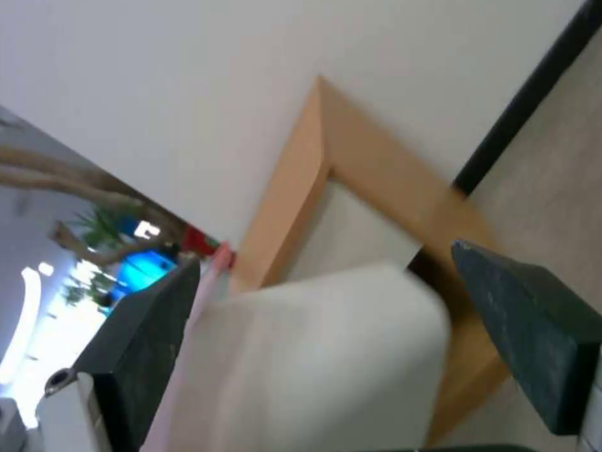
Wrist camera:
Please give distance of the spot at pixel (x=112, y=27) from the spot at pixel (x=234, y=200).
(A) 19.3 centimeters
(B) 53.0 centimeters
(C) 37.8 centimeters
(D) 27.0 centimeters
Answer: (C) 37.8 centimeters
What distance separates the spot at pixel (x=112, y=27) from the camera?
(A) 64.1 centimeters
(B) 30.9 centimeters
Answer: (A) 64.1 centimeters
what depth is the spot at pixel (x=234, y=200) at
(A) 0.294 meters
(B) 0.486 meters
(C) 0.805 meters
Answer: (C) 0.805 meters
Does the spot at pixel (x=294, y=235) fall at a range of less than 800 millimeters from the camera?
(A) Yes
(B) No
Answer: (A) Yes
